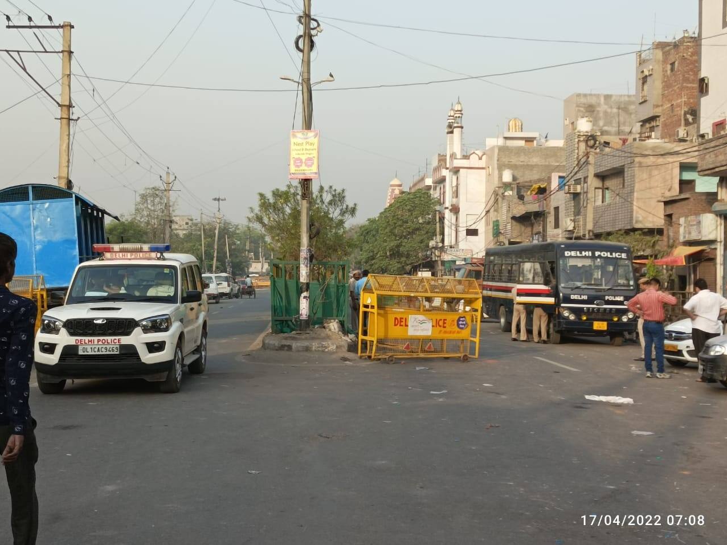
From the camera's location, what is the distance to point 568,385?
41.0ft

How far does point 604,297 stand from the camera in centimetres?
2029

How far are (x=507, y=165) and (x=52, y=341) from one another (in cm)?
6059

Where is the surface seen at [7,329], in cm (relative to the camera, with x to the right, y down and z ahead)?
(-182, 29, 391)

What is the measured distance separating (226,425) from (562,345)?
1379 cm

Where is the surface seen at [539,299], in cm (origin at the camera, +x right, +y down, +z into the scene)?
(486, 75, 2114)

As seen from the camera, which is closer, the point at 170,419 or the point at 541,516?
the point at 541,516

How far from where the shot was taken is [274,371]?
564 inches

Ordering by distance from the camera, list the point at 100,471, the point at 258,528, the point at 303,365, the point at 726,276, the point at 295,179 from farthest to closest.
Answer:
the point at 726,276 → the point at 295,179 → the point at 303,365 → the point at 100,471 → the point at 258,528

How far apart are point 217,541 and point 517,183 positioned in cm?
5793

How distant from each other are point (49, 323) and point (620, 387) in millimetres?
8779

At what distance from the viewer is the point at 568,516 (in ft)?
17.8

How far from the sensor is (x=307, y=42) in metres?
19.4

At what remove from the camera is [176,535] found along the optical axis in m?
4.93

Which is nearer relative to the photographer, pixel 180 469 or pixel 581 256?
pixel 180 469

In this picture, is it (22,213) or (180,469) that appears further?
(22,213)

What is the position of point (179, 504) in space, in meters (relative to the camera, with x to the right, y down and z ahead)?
(-1.35, 1.69, 5.60)

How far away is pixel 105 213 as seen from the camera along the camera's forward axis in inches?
785

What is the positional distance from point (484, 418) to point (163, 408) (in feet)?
13.3

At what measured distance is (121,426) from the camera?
8.54 metres

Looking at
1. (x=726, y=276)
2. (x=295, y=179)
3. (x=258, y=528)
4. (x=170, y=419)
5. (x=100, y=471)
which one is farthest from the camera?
(x=726, y=276)

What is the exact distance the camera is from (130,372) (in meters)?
10.5

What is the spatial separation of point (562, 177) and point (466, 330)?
32.7m
